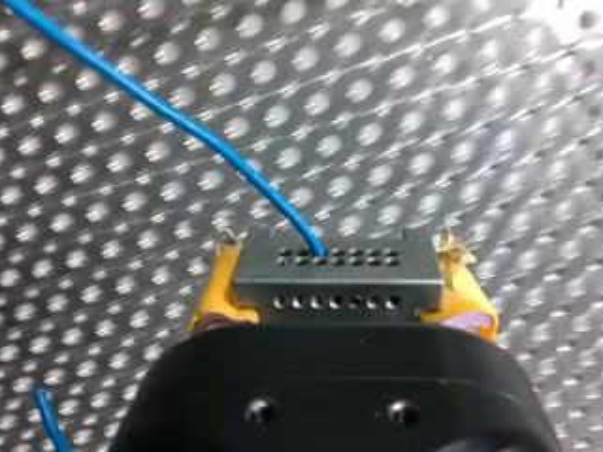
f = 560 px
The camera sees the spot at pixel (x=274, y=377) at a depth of 0.08 m.
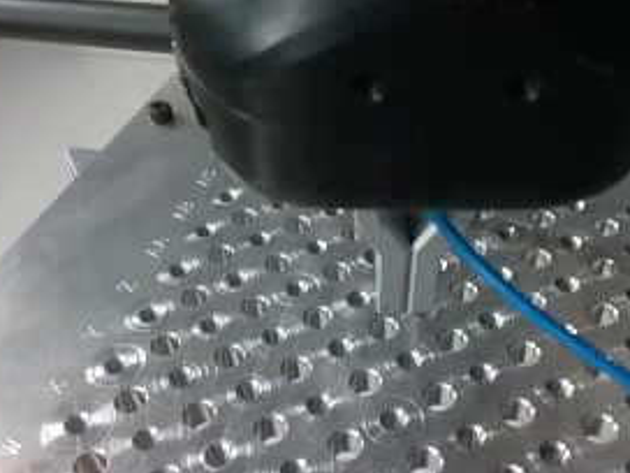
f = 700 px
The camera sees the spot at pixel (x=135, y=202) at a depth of 0.26 m.
